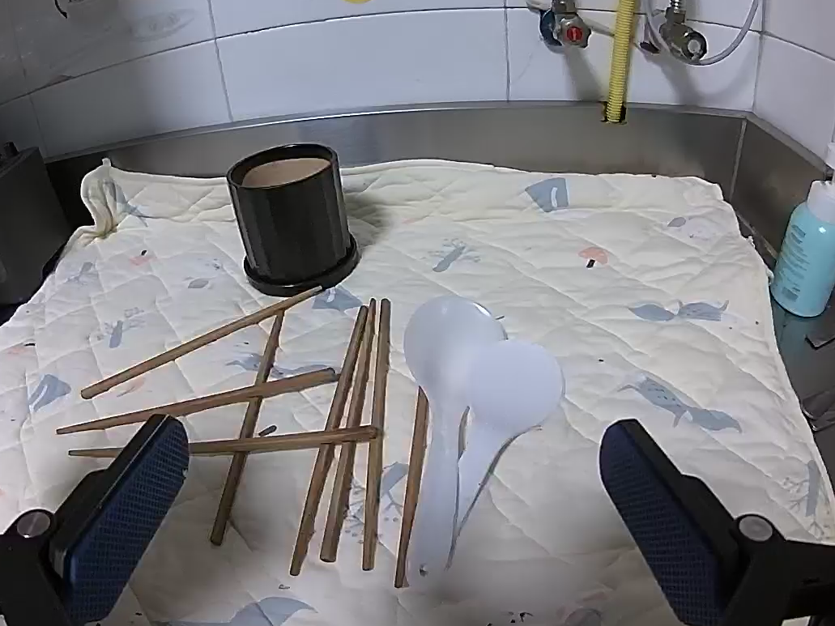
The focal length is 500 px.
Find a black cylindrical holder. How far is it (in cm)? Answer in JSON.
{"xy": [291, 224], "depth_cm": 41.9}
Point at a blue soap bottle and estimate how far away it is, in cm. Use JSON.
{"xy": [814, 246], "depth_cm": 32.3}
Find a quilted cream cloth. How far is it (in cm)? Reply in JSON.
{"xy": [631, 281], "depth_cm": 41.7}
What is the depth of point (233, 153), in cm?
57.0
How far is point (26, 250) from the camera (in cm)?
49.6
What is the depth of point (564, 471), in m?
0.27
